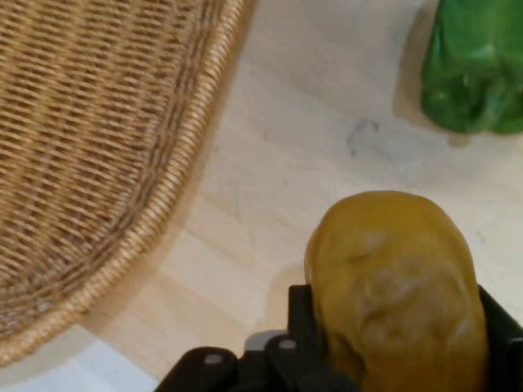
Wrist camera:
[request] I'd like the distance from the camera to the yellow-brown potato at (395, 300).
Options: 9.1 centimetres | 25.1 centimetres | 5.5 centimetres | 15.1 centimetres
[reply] 15.1 centimetres
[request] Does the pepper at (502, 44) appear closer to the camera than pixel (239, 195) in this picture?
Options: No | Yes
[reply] Yes
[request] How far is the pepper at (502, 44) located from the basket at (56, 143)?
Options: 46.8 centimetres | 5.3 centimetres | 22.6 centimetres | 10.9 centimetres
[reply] 22.6 centimetres
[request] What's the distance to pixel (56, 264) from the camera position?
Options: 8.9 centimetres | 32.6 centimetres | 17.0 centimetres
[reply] 32.6 centimetres
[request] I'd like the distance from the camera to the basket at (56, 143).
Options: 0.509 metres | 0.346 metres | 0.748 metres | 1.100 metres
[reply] 0.346 metres
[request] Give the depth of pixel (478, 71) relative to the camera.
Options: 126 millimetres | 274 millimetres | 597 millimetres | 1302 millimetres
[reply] 274 millimetres
